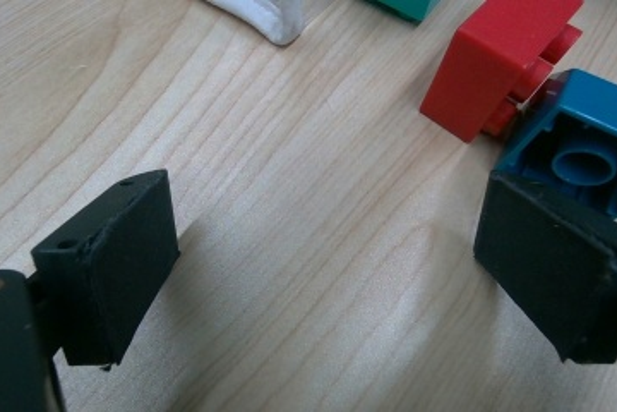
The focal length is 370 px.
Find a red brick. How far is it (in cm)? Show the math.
Pixel: (496, 71)
Edges: (463, 25), (538, 85)
Apparent span = √((538 - 463)² + (85 - 25)²) = 96 px
Real span ≈ 2.4 cm
Depth = focal length × real span / apparent span = 370 × 2.4 / 96 = 9.2 cm
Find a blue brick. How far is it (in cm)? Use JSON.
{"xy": [592, 145], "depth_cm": 8.1}
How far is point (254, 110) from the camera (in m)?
0.118
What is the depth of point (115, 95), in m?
0.120
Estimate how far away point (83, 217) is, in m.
0.063
